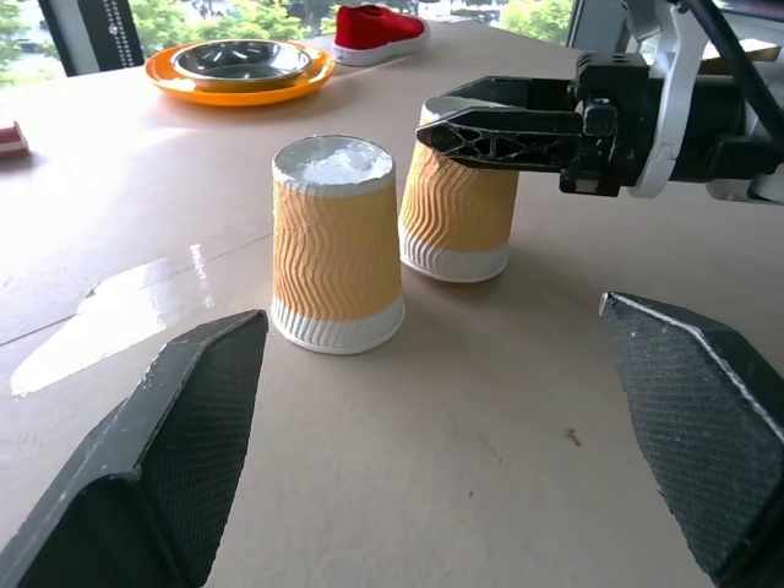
how long is the upturned cup near column 337, row 245 actually, not in the image
A. 11.0 centimeters
B. 34.3 centimeters
C. 16.1 centimeters
D. 23.5 centimeters
A
Measure the width of the upturned cup near column 337, row 245 from the image.
A. 52.2 centimeters
B. 12.5 centimeters
C. 25.5 centimeters
D. 6.1 centimeters
D
What is the depth value of the upturned cup near column 337, row 245?
A. 22.0 centimeters
B. 37.4 centimeters
A
